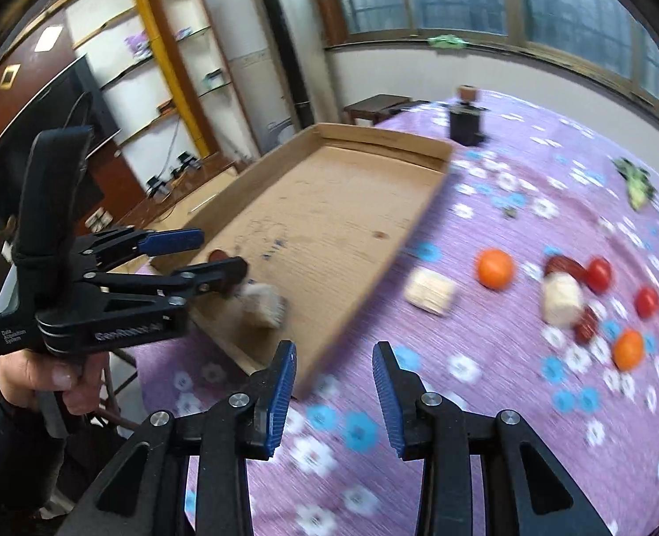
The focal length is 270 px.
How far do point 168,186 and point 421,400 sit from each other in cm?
196.4

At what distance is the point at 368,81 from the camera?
153.8 cm

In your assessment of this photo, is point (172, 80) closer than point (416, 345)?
No

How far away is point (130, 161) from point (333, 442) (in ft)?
6.892

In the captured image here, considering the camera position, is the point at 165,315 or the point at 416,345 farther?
the point at 416,345

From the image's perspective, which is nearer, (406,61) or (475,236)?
(475,236)

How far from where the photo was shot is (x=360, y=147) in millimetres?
347

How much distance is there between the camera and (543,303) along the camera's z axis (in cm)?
15.5

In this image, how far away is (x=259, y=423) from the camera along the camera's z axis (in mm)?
69

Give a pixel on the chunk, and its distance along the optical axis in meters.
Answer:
(264, 305), 0.188 meters

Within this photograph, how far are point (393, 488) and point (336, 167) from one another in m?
0.338

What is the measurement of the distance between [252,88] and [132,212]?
1.251 meters

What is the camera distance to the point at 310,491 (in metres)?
0.122

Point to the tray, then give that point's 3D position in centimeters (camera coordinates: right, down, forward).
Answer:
(362, 247), at (2.9, -1.9, 24.0)

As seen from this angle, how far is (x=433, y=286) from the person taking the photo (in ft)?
0.576

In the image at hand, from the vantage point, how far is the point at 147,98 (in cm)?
127.2

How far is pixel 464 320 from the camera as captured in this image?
17.8cm

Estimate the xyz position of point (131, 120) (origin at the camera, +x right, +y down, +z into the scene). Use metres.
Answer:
(-1.347, -1.021, 1.283)

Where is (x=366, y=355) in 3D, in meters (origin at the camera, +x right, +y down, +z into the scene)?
(0.026, 0.060, 0.179)
